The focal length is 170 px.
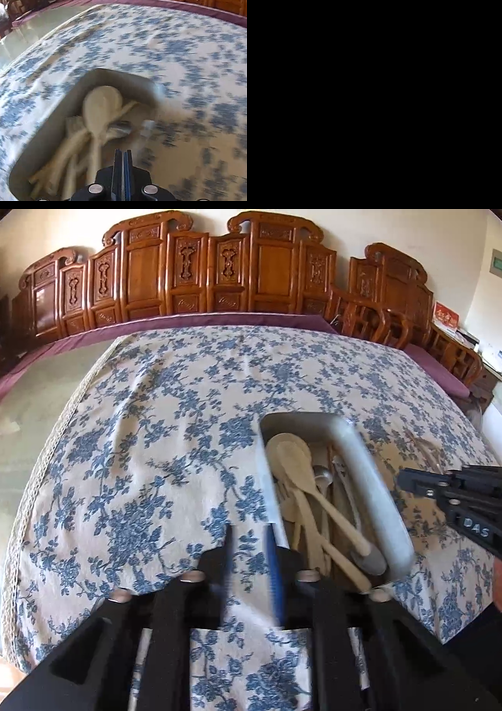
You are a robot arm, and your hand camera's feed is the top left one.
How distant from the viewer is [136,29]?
1.514 ft

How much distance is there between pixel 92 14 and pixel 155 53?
38.4 cm

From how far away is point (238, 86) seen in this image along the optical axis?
27.7cm

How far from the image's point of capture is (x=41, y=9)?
1.326 m

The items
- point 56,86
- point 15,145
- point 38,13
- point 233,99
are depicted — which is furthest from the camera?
point 38,13

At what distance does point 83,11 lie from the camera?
64.5cm

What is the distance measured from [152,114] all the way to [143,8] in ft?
1.684

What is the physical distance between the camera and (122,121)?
246 millimetres

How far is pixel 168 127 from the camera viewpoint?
9.27 inches

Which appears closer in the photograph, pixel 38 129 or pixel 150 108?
pixel 38 129

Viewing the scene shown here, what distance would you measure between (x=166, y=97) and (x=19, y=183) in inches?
9.83

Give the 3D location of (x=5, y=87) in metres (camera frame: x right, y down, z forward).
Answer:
(-0.295, -0.037, 0.353)

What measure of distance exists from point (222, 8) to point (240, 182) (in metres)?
1.195

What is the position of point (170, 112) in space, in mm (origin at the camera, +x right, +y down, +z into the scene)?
(72, 17, 253)

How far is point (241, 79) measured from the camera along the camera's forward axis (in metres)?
0.289

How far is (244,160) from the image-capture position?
0.598ft

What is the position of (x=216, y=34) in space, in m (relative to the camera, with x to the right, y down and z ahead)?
(0.274, -0.201, 0.424)

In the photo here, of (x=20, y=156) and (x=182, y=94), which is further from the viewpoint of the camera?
(x=182, y=94)

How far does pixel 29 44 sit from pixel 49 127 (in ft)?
1.461

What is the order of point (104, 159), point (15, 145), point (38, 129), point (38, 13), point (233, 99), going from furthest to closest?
1. point (38, 13)
2. point (233, 99)
3. point (15, 145)
4. point (104, 159)
5. point (38, 129)

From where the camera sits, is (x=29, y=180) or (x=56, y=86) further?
(x=56, y=86)

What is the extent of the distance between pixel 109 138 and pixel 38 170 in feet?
0.347

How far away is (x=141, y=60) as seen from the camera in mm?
350
